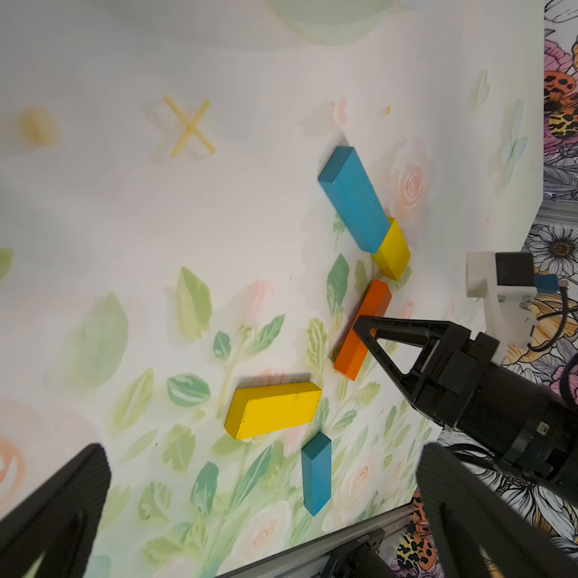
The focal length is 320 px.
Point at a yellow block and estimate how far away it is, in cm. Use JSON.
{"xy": [269, 408], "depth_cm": 23.6}
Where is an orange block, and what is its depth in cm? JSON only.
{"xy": [375, 304], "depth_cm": 30.2}
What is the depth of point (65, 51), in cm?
11.5
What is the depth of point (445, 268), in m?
0.421
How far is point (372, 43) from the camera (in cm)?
21.7
